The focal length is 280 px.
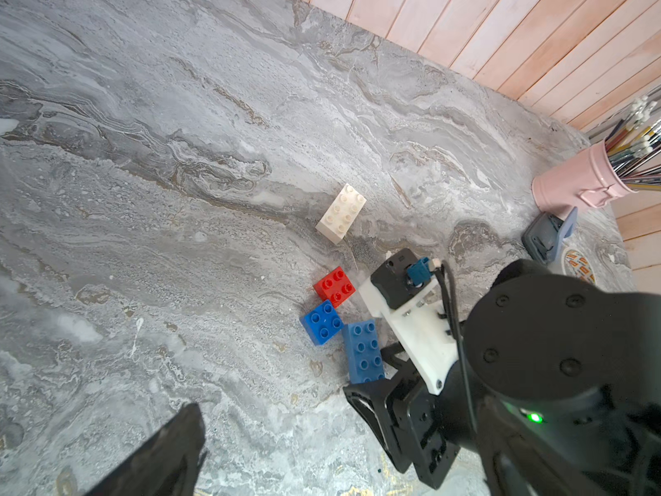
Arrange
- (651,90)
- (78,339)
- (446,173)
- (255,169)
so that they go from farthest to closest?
(651,90) → (446,173) → (255,169) → (78,339)

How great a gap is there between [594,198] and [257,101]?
0.53m

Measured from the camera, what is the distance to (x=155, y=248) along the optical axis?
26.0 centimetres

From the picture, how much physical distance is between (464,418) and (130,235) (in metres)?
0.30

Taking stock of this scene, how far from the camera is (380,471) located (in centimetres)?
26.8

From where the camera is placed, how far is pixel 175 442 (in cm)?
7.8

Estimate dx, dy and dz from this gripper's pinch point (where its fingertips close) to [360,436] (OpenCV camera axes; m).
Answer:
(0.027, 0.124, 0.178)

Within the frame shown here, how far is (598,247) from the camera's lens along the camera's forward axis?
1.756 ft

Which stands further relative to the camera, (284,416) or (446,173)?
(446,173)

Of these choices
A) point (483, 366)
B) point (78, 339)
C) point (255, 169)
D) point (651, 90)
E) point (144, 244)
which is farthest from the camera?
point (651, 90)

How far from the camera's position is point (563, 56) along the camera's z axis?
0.51m

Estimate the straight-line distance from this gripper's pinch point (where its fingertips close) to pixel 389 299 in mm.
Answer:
111

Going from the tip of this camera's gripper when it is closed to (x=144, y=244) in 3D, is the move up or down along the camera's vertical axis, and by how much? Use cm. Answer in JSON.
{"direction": "up", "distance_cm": 5.5}

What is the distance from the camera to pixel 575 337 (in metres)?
0.10

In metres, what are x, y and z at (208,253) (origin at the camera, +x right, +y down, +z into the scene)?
(-0.117, 0.006, 0.274)

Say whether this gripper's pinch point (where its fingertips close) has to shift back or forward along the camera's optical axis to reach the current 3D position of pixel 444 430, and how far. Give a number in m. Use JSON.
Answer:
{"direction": "forward", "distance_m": 0.092}

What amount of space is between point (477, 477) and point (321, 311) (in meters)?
0.25

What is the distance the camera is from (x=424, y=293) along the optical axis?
193 millimetres

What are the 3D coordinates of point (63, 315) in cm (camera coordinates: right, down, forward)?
(-20.8, 5.0, 22.3)

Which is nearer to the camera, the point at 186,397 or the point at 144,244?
the point at 186,397

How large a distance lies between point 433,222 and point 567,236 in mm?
267

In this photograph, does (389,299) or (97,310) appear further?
(97,310)

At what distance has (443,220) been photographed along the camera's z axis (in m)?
0.40

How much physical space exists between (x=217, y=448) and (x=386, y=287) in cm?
18.8

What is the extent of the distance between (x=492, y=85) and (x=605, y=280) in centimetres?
41.7

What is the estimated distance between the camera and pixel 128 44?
0.31 m

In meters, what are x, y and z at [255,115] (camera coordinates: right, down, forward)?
(-0.089, -0.148, 0.339)
